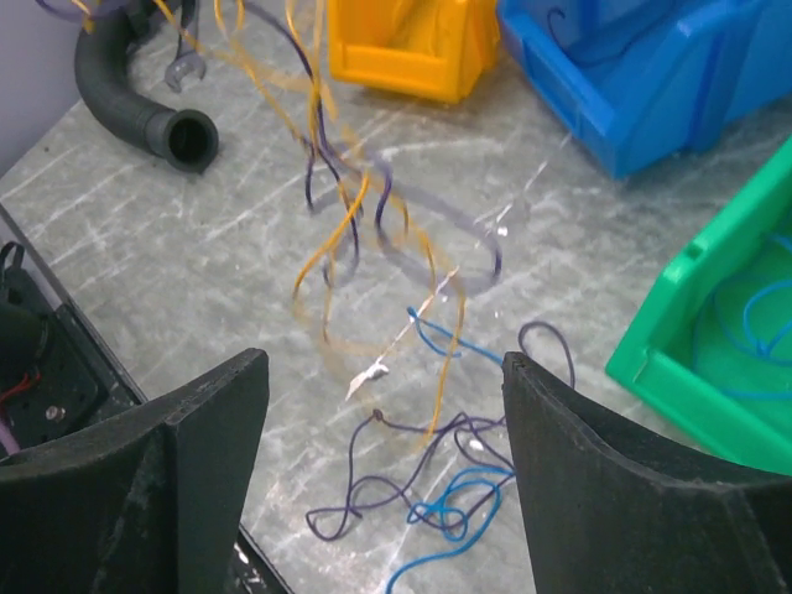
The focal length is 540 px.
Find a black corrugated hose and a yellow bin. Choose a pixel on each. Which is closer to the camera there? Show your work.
Black corrugated hose: pixel (176, 135), depth ≈ 46.1 cm
Yellow bin: pixel (406, 61), depth ≈ 39.9 cm
Comparison: 39.9 < 46.1
Answer: yellow bin
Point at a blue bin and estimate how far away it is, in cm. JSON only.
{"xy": [689, 62], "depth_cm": 27.5}
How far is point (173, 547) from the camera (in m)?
0.09
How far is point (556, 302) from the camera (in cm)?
33.3
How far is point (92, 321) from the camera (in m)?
0.45
